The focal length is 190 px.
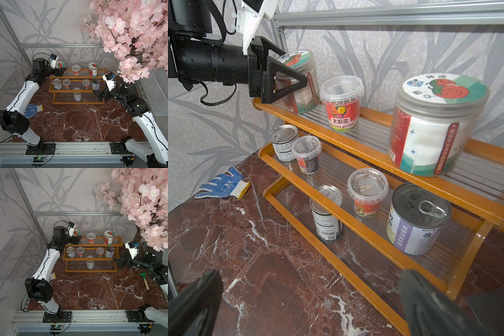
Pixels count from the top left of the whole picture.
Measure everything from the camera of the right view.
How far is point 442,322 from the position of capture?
7.2 centimetres

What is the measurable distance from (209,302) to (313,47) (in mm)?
768

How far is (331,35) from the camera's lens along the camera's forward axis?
2.022ft

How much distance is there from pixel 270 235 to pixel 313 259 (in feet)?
0.471

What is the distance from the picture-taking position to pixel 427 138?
0.216 metres

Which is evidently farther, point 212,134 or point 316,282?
point 212,134

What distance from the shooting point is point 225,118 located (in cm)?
70.5

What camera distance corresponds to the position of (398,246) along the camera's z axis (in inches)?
12.78

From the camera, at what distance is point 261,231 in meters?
0.532

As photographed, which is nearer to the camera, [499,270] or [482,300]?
[482,300]

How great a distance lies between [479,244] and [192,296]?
1.164ft

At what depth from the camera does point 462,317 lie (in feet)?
0.225

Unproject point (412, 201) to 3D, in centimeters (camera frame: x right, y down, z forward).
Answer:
(10.9, 4.6, 29.7)

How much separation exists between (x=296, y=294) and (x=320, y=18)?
716 millimetres

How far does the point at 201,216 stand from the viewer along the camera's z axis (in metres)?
0.582

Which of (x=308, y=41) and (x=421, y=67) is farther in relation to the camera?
(x=308, y=41)

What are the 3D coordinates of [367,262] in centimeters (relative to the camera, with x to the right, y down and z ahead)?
(7.1, 21.1, 46.5)

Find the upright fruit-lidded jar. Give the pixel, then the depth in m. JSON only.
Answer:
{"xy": [310, 96], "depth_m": 0.366}
